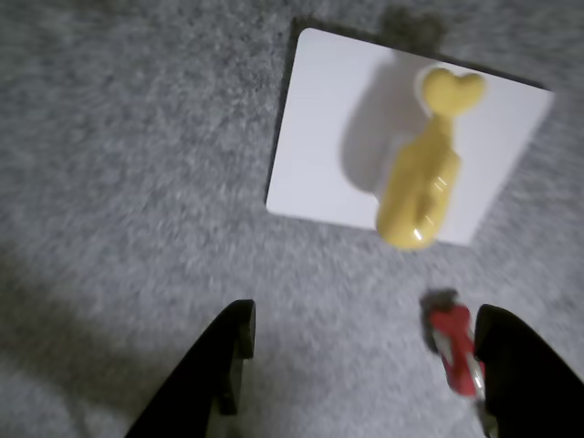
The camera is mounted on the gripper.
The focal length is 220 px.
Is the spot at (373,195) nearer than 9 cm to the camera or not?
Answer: No
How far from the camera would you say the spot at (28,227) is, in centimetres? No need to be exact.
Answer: The spot at (28,227) sits about 20 cm away.
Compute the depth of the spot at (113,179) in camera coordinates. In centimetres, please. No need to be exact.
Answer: Looks like 18 cm.
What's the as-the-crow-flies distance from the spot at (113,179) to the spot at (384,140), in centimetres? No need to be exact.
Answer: roughly 21 cm
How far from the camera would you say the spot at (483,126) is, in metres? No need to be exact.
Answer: Close to 0.15 m.
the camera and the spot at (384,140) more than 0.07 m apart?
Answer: Yes
